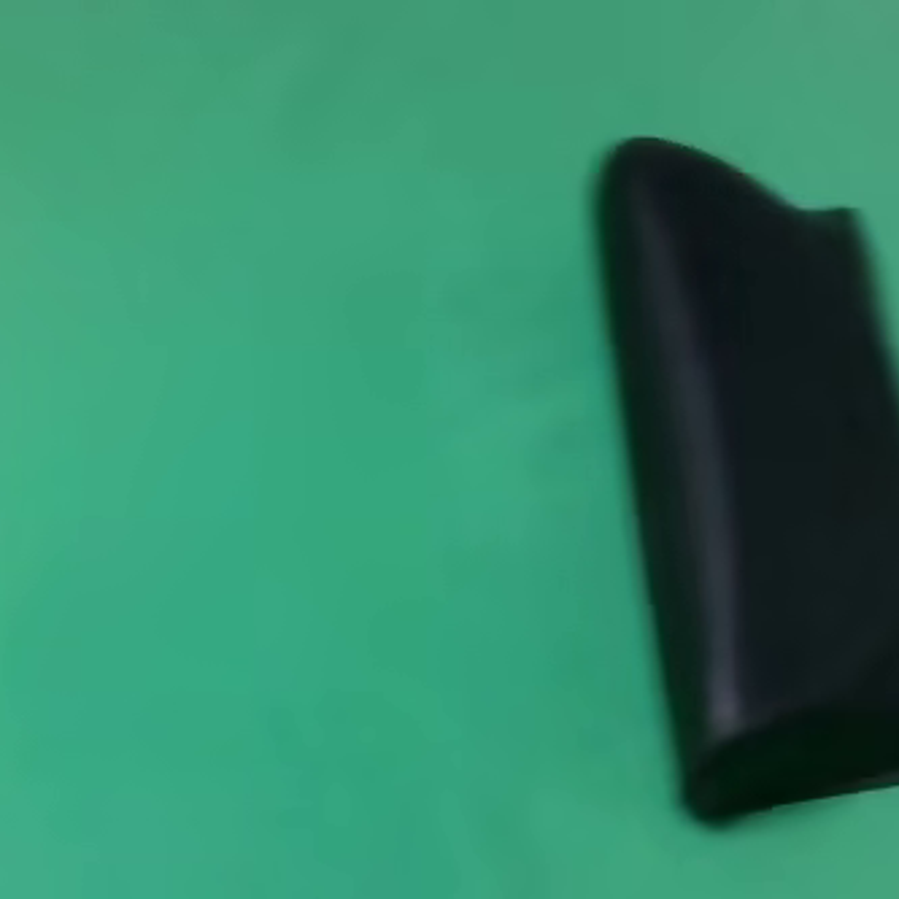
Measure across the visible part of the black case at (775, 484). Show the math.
Physical size ≈ 15.2 cm
Edges: (704, 155), (843, 793)
Size in the image = √((843 - 704)² + (793 - 155)²) = 653 px
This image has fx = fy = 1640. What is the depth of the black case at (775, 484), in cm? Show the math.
Depth = focal length · physical size / size in the image = 1640 · 15.2 / 653 = 38.2 cm
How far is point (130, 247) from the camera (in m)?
0.456
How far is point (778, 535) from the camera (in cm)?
34.5
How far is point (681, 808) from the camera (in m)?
0.358
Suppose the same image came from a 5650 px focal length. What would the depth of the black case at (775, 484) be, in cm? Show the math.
Depth = focal length · physical size / size in the image = 5650 · 15.2 / 653 = 131.5 cm
